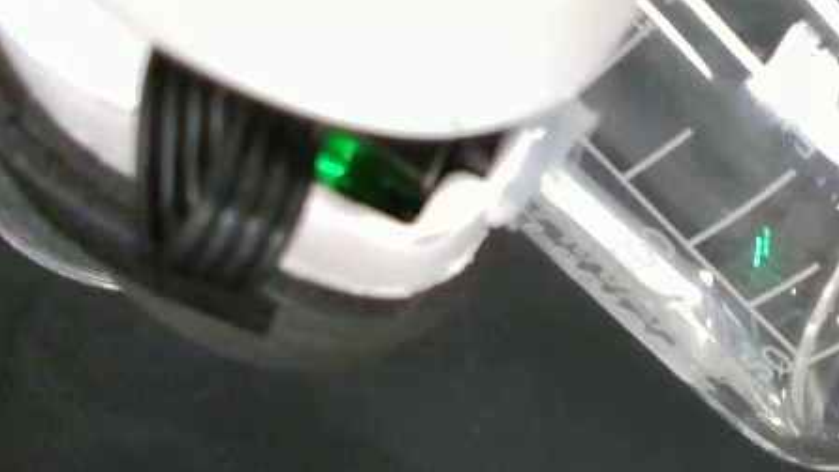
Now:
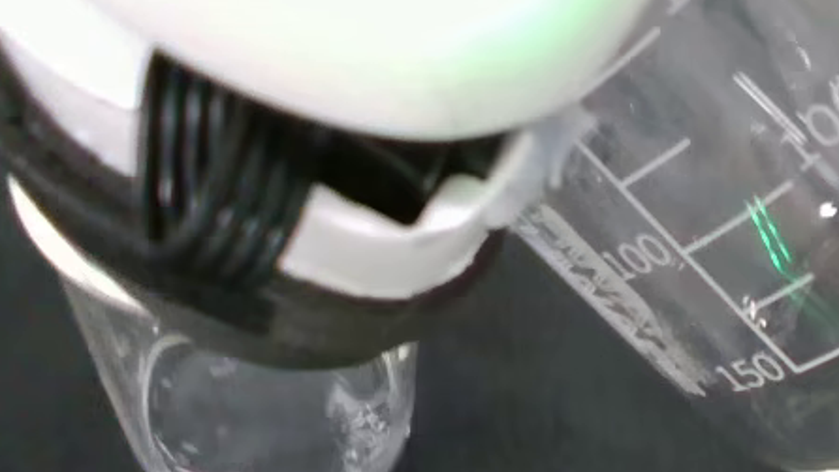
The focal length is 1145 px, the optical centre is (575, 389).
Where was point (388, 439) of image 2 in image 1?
hidden
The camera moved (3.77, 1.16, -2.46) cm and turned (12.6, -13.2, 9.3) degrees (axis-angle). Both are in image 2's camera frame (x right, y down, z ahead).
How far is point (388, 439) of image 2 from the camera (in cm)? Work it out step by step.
Same point in image 1: hidden, so can't triangulate
Depth by eye ≈ 27.3 cm
